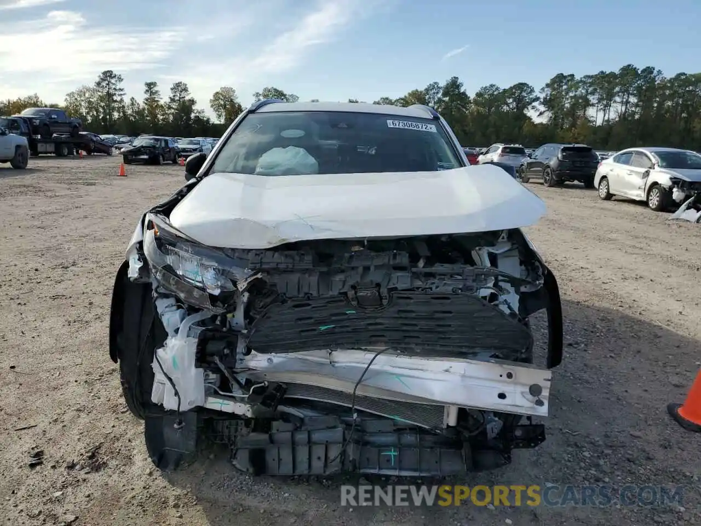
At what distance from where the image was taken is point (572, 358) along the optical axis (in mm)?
3883

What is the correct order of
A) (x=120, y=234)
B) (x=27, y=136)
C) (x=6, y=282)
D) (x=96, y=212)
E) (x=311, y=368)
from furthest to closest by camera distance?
(x=27, y=136) → (x=96, y=212) → (x=120, y=234) → (x=6, y=282) → (x=311, y=368)

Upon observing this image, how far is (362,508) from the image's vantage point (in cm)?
228

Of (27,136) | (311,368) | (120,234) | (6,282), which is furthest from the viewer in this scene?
(27,136)

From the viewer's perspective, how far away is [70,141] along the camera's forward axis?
28844 mm

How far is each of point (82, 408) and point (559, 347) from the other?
8.99ft

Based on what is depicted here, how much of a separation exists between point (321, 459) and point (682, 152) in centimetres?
1452

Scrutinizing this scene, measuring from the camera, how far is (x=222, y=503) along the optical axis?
2277 mm

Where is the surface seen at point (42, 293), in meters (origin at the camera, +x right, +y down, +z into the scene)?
(-3.00, 0.30, 4.97)

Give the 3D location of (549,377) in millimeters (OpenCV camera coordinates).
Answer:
(770, 442, 1972)

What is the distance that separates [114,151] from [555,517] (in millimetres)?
46473

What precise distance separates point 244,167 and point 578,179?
18.1m

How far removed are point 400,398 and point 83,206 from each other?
436 inches

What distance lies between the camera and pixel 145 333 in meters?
2.39

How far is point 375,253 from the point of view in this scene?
7.25ft

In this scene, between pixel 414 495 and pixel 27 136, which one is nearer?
pixel 414 495

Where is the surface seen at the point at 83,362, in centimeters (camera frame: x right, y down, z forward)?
(-186, 70, 356)

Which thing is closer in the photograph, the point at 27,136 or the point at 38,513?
the point at 38,513

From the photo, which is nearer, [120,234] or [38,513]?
[38,513]

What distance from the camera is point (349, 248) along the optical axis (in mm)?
2291

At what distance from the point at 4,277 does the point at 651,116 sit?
73.5 metres

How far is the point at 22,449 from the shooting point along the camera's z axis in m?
2.60

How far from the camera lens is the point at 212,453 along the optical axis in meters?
2.63
